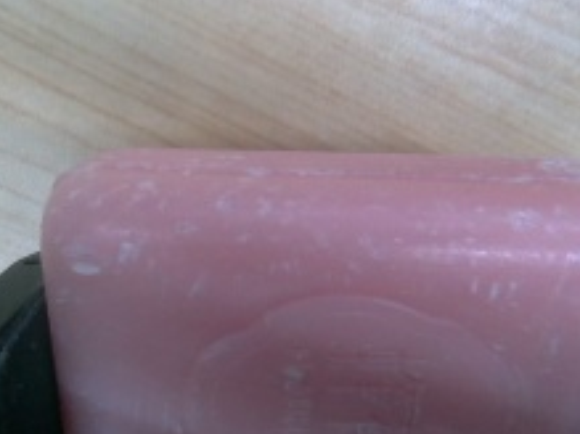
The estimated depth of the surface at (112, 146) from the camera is 108 mm.
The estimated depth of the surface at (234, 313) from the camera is 65 mm.
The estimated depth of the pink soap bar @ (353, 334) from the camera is 65 mm.
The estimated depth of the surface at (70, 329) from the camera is 68 mm.
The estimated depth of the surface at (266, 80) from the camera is 105 mm.
